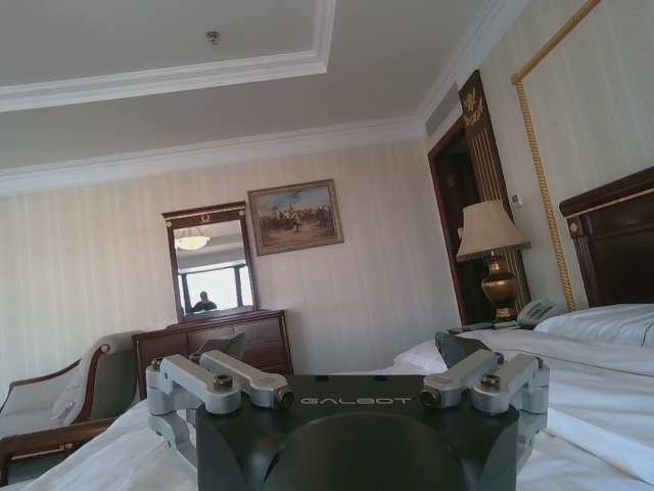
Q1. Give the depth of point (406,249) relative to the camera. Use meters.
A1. About 3.681 m.

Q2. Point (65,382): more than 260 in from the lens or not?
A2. Nope.

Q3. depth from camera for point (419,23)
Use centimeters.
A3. About 248.6 cm.

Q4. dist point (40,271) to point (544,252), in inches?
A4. About 153.1 in.

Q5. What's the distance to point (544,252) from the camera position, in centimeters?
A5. About 227.5 cm.

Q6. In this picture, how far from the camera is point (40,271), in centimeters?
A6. About 343.8 cm.

